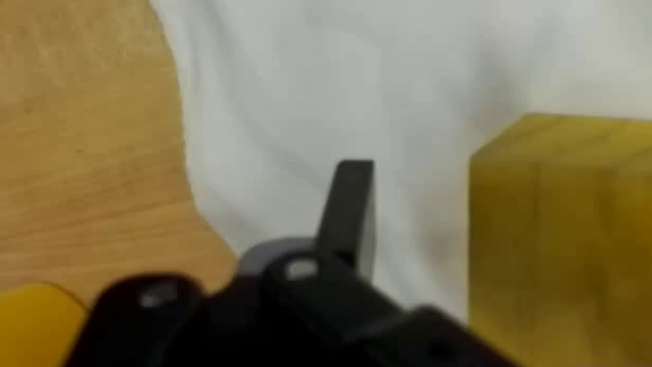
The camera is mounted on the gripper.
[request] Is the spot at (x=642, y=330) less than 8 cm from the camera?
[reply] No.
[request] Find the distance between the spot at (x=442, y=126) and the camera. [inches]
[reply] 8.0 in.
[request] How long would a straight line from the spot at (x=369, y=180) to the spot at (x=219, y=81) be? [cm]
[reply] 10.2 cm.
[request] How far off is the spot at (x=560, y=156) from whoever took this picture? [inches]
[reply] 5.8 in.
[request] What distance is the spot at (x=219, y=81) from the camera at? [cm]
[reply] 23.6 cm.
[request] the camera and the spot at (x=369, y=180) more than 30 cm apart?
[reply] No.
